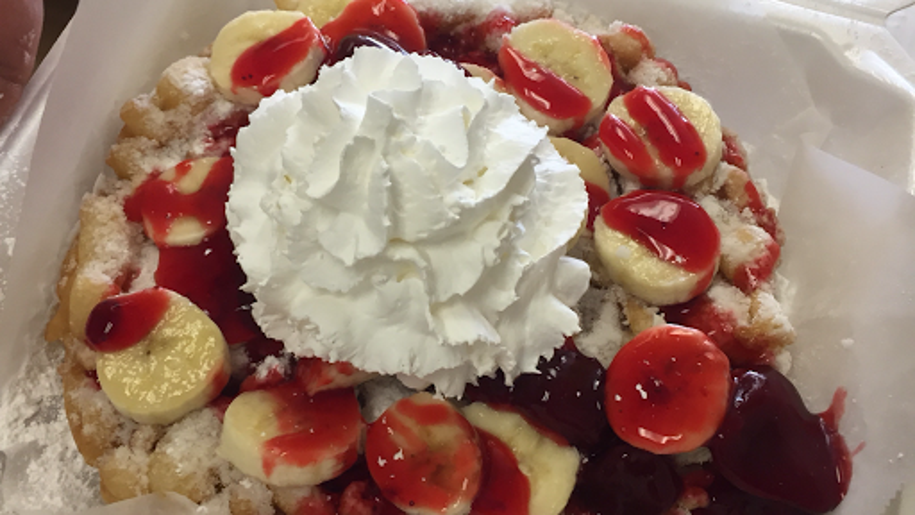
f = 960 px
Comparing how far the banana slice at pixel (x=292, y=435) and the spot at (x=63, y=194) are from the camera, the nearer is the banana slice at pixel (x=292, y=435).
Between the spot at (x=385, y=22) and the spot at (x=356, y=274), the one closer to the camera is the spot at (x=356, y=274).
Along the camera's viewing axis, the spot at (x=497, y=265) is 20.6 cm out.
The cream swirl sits 20.1 cm from the camera.
